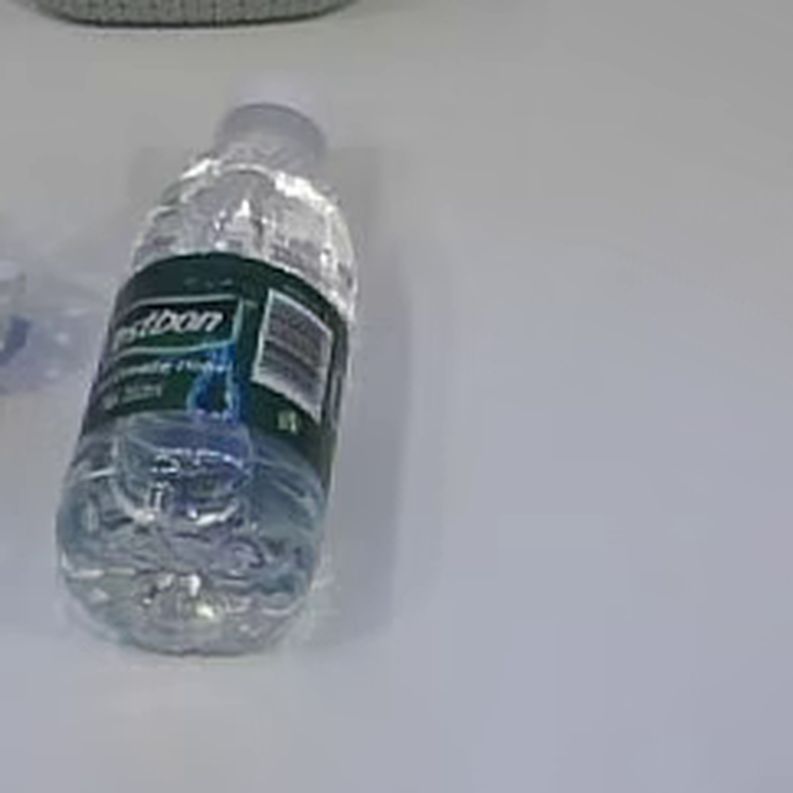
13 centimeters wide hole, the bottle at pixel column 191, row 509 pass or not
Yes.
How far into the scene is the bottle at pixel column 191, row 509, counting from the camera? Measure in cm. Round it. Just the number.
36
